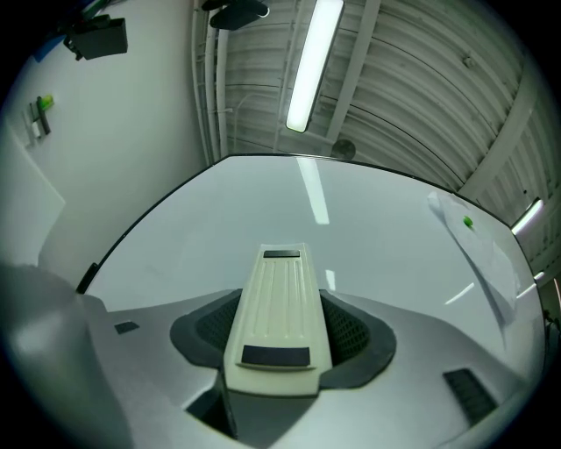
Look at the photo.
Which sits in front relative to the camera, the eraser at (279, 311) or the bare board at (351, 218)?
the eraser
quick q: the spot at (260, 336) farther from cam than the spot at (243, 117)? True or false?
false
the depth at the spot at (328, 128)?
roughly 116.8 cm
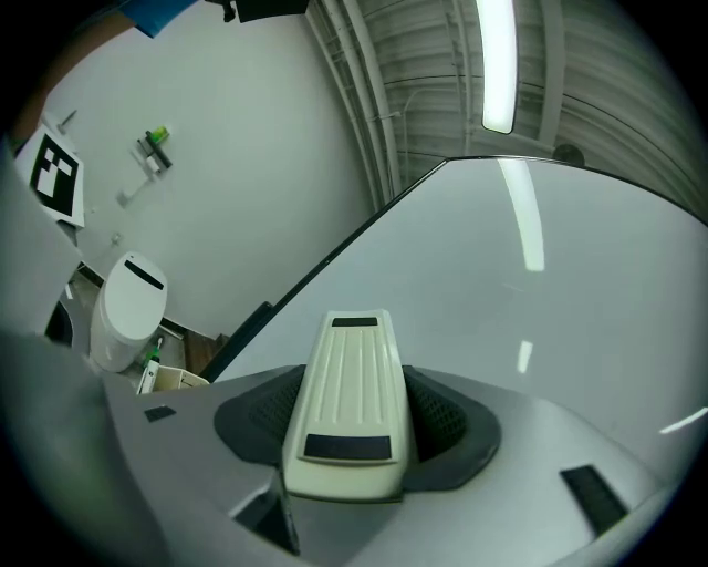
Which sits in front relative to the camera, the eraser at (349, 400) or the spot at (428, 173)?
the eraser at (349, 400)
quick q: the spot at (491, 193) farther from cam than the spot at (496, 244)? True or false?
true
the depth at the spot at (229, 275)?
roughly 141.6 cm
